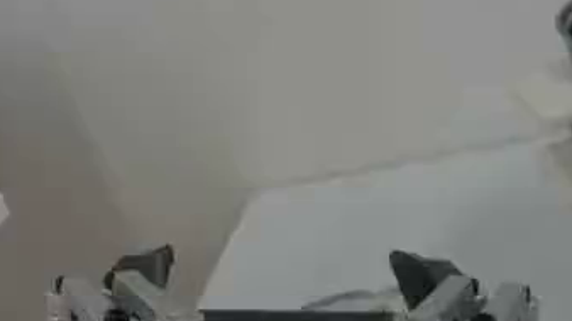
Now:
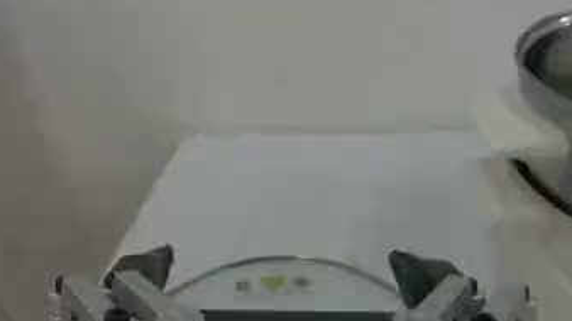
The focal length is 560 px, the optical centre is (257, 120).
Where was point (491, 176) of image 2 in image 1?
[560, 159]
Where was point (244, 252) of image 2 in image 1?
[323, 294]
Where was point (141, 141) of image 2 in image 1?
[213, 205]
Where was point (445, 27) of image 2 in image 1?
[496, 34]
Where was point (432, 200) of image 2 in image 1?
[517, 212]
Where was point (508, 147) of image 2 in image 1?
[564, 113]
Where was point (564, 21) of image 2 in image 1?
out of view
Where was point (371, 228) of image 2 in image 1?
[454, 251]
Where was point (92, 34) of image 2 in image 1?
[151, 108]
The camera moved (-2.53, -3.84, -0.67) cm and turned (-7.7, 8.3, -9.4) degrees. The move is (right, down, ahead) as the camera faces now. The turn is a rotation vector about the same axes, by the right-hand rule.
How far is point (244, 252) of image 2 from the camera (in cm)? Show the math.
Match in image 1: (323, 294)
Lens distortion: small
Without the rotation = (323, 294) rotated by (7.7, -8.3, 9.4) degrees = (219, 216)
Disparity in y = 216 − 252 = -36 px
Pixels from centre = 216 − 120 = 96 px
Depth = (focal length × move down − pixels from centre × move ahead) ÷ disparity = (560 × (-3.84) − 96 × (-0.67)) ÷ (-36) = (-2150.4 − (-64.32)) ÷ (-36) = -2086.08 ÷ (-36) = 57.9 cm
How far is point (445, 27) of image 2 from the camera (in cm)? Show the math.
Match in image 1: (496, 34)
Lens distortion: small
Without the rotation = (496, 34) rotated by (7.7, -8.3, 9.4) degrees = (426, -5)
Disparity in y = -5 − 27 = -32 px
Pixels from centre = -5 − 120 = -125 px
Depth = (focal length × move down − pixels from centre × move ahead) ÷ disparity = (560 × (-3.84) − (-125) × (-0.67)) ÷ (-32) = (-2150.4 − 83.75) ÷ (-32) = -2234.15 ÷ (-32) = 69.8 cm
